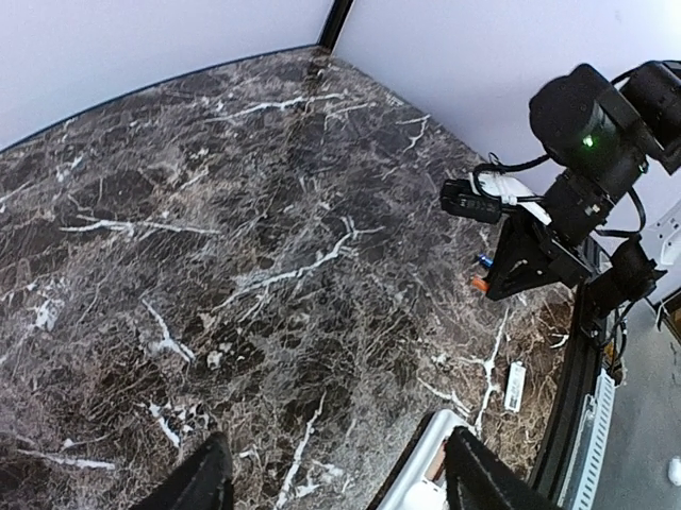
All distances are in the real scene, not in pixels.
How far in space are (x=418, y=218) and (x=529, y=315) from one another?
20.4cm

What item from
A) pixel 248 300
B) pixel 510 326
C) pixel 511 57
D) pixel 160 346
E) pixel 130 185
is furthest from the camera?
pixel 511 57

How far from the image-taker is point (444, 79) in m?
0.686

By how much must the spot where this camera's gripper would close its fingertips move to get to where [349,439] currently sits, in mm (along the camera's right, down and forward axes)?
(13, 101, 190)

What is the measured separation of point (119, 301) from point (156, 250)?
0.064m

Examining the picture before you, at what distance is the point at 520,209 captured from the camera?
0.282 meters

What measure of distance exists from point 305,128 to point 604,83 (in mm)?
407

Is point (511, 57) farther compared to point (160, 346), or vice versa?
point (511, 57)

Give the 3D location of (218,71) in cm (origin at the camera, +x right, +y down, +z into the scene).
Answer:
(-18.8, -30.8, 53.5)

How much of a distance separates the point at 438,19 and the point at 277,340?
69.3cm

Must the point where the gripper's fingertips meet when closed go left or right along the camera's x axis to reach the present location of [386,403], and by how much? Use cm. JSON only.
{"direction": "right", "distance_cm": 4.8}

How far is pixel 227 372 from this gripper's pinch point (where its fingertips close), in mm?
214

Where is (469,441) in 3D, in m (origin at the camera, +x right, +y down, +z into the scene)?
(0.034, 0.046, 0.078)

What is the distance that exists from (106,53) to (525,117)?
738 millimetres

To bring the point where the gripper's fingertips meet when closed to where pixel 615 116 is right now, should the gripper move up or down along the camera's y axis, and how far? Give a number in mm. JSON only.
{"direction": "up", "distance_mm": 151}

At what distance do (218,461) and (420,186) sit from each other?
495 millimetres

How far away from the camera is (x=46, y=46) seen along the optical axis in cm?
29.8

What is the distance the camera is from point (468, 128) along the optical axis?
71.2cm

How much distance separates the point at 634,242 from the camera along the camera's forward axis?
0.418 meters

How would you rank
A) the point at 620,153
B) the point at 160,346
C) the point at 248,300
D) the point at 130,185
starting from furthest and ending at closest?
the point at 130,185 > the point at 248,300 > the point at 160,346 > the point at 620,153

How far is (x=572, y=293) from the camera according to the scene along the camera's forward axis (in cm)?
51.2

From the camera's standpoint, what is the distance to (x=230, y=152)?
43.0 centimetres

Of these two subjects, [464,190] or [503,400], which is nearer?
[464,190]

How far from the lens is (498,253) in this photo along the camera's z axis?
33.1cm

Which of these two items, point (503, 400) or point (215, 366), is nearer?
point (215, 366)

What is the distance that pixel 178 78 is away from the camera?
492 millimetres

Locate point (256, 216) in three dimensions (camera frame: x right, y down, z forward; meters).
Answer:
(-0.081, -0.043, 0.386)
